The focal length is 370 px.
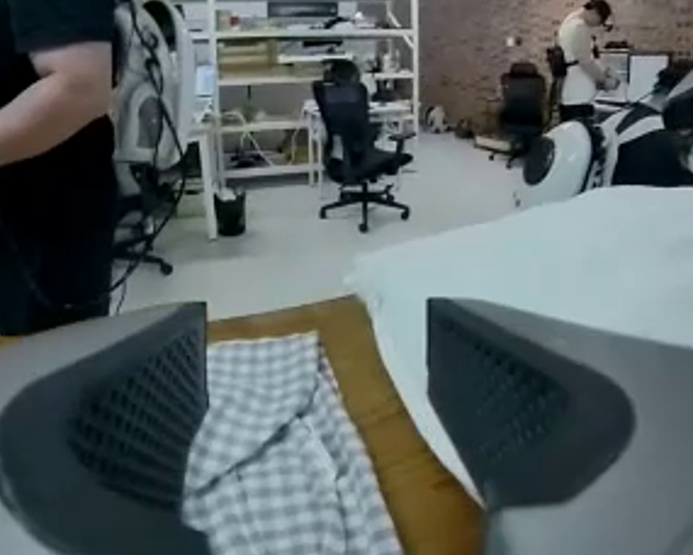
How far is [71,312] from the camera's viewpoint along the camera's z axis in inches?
30.57

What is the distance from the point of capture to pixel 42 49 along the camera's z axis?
0.451 m

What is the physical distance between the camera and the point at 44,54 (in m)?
0.459

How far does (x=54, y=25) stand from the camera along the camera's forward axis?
1.436ft

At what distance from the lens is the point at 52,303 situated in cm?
73.5

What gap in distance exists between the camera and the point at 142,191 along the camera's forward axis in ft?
6.353
